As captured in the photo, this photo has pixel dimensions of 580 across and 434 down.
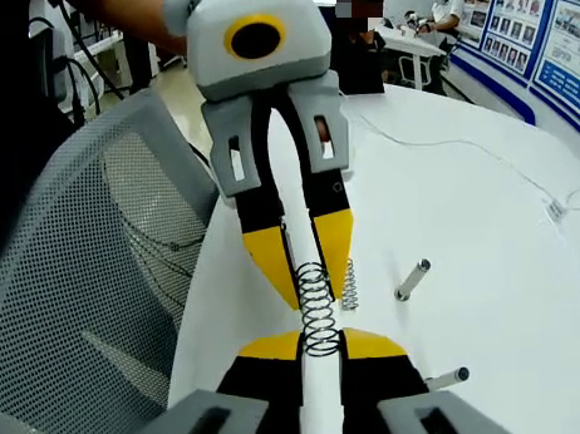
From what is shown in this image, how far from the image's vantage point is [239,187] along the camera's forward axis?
143mm

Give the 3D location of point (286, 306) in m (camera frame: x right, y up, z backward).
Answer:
(-0.004, -0.083, -0.236)

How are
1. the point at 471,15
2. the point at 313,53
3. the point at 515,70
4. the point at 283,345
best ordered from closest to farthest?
the point at 283,345, the point at 313,53, the point at 515,70, the point at 471,15

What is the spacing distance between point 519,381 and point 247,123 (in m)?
0.344

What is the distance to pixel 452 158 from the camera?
419 millimetres

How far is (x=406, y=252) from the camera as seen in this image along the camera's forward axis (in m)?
0.278

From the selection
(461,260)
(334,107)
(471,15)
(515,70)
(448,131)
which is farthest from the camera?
(471,15)

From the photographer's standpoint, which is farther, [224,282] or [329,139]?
[224,282]

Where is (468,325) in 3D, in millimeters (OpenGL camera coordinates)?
(180, -116, -211)

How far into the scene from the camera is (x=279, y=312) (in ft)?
0.760

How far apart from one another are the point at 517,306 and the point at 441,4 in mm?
2861

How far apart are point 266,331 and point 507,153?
0.644m

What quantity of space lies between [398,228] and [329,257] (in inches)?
7.95

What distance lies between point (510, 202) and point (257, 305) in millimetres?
436

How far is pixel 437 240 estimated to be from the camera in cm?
28.9

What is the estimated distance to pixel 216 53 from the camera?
0.343ft

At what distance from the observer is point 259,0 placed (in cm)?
8.3

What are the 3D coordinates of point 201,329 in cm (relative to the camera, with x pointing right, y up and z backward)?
(-8.3, -10.2, -21.8)

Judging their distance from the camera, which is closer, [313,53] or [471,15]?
[313,53]

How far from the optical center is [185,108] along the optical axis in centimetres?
226.9

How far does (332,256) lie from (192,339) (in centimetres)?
16.3

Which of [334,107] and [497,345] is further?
[497,345]

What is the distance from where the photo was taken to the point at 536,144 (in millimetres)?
535
